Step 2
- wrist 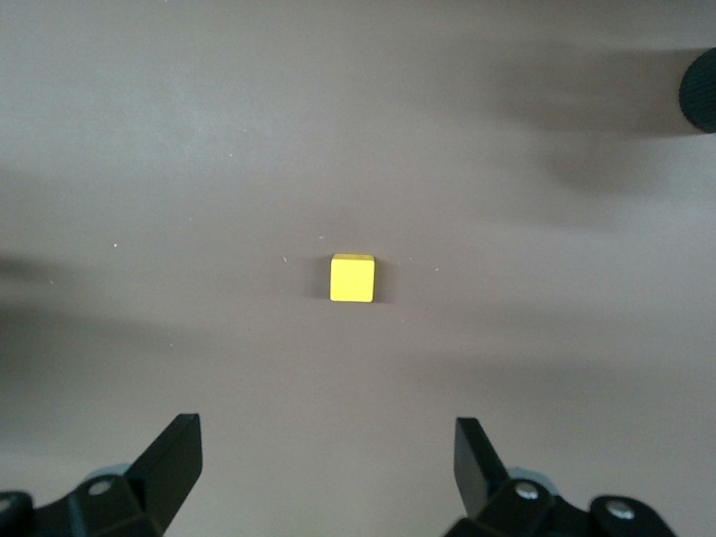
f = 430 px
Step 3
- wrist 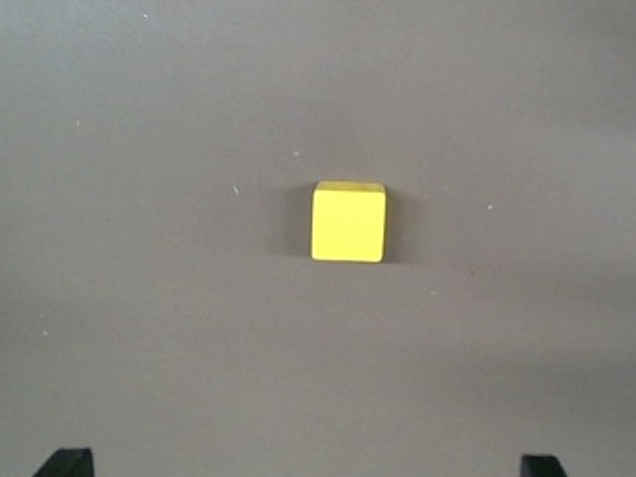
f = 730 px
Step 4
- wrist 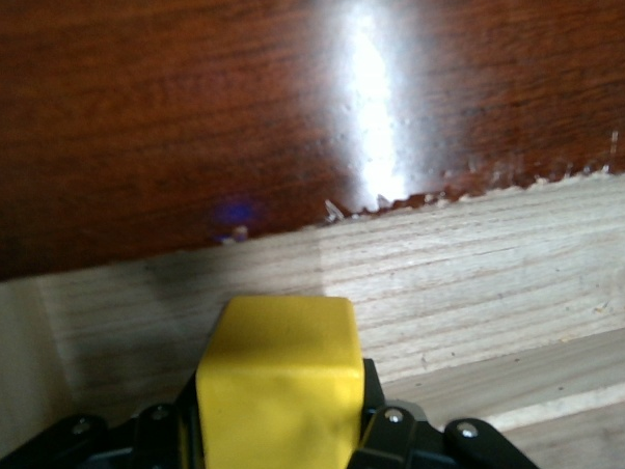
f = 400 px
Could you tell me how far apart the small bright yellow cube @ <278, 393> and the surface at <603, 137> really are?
10.8 cm
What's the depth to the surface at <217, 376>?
11.7 cm
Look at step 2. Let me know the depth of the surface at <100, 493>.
10.3 cm
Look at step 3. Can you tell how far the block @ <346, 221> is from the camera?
49.9 cm
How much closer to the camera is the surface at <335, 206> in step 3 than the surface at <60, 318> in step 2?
7.5 cm
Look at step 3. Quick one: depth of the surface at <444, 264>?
55.4 cm
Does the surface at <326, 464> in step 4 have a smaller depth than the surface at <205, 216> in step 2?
Yes
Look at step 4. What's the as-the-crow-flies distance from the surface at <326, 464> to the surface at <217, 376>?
4.4 cm
